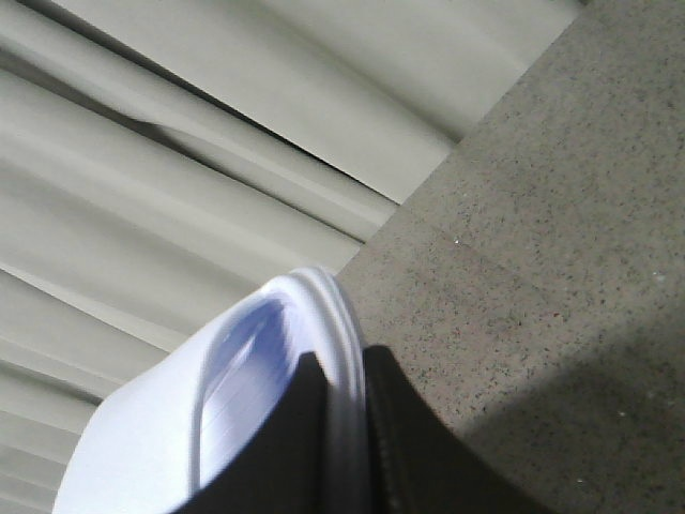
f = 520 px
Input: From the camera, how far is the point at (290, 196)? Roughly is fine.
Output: Somewhere near 25 in.
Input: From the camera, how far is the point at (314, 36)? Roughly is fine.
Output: Somewhere near 20 in.
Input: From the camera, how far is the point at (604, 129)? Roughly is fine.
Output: Somewhere near 14 in.
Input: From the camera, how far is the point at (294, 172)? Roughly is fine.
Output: Somewhere near 23 in.
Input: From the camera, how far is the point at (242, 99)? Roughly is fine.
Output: Somewhere near 21 in.
